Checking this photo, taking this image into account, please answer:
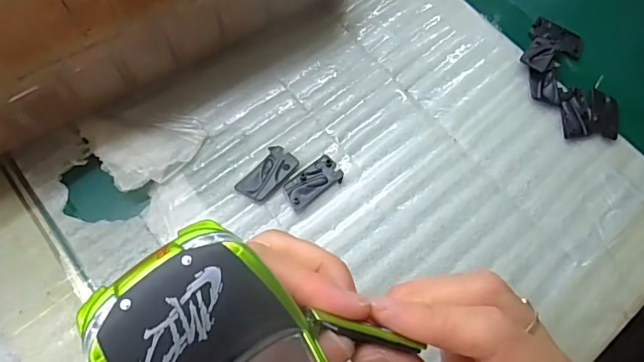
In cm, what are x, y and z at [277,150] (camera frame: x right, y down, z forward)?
(-2.4, -1.7, 25.7)

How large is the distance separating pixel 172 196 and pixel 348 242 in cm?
9.6

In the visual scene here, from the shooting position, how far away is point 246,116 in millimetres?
266

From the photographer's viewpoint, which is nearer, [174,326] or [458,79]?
[174,326]

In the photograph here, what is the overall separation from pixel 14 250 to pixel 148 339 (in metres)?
0.160

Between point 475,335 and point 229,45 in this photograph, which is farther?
point 229,45

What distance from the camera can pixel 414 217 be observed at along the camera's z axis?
24.7 centimetres

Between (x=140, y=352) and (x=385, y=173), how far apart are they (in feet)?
0.555

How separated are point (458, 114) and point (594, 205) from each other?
0.088 metres

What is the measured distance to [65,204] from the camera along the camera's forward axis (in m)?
0.243

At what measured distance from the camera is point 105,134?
25.2cm

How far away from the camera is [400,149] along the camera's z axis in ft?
0.864

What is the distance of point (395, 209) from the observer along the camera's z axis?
0.249 meters

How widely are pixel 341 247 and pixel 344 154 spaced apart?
0.053m

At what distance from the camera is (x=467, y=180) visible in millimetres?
258

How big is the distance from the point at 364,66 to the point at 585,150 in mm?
136

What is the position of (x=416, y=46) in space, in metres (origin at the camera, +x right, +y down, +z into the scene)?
(0.059, -0.083, 0.291)

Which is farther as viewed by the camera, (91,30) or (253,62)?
(253,62)

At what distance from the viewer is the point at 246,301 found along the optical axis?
127 mm

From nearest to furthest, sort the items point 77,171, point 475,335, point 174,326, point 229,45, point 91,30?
1. point 174,326
2. point 475,335
3. point 91,30
4. point 77,171
5. point 229,45

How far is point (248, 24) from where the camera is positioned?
0.272 metres

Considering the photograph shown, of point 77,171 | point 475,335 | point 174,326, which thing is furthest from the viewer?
point 77,171

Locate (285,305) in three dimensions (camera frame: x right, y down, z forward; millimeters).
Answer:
(-10, 35, 131)
